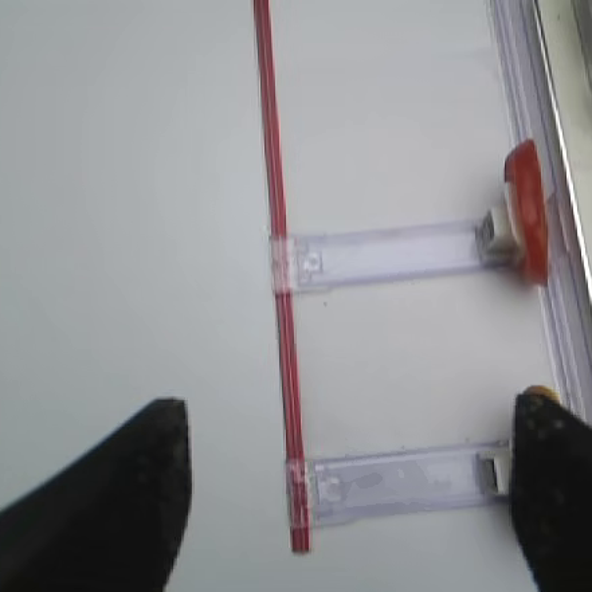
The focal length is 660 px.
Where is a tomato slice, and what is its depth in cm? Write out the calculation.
Pixel: (522, 171)
Opposite edges: (519, 145), (537, 283)
Apparent size = sqrt((537 - 519)**2 + (283 - 145)**2) = 139 px
Actual size ~ 8.0 cm
Depth = focal length * actual size / apparent size = 660 * 8.0 / 139 = 38.0 cm
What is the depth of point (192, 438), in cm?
40.0
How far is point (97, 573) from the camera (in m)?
0.080
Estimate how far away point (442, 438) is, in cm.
39.3
